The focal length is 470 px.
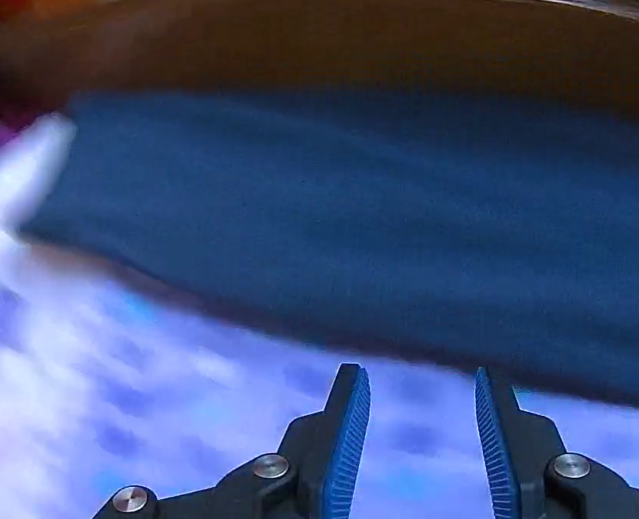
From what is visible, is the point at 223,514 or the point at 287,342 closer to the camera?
the point at 223,514

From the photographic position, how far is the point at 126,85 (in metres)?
0.286

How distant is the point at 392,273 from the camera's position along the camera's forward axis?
188mm

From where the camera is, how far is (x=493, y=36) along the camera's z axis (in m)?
0.202

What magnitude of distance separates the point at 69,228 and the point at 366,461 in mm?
175

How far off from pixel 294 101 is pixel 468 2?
0.103m

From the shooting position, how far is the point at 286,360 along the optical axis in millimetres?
186

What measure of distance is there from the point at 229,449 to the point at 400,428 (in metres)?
0.067

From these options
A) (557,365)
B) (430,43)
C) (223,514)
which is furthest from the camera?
(430,43)

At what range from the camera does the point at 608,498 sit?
0.191 feet

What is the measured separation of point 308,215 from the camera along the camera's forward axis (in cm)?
20.6

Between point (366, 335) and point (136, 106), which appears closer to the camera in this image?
point (366, 335)

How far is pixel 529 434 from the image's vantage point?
81mm

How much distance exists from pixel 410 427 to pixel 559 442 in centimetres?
9.2

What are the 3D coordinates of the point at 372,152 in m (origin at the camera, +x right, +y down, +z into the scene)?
(0.024, -0.051, 0.218)

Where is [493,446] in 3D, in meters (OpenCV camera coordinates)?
(0.033, 0.038, 0.084)

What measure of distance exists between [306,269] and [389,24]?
0.129 meters

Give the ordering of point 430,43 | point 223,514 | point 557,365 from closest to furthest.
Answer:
point 223,514
point 557,365
point 430,43

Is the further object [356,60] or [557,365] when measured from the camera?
[356,60]

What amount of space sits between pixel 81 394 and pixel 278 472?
15.8cm

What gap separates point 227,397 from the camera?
183 millimetres

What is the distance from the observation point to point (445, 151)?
0.213 m

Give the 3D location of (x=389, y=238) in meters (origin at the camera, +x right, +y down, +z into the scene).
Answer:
(0.029, -0.009, 0.195)
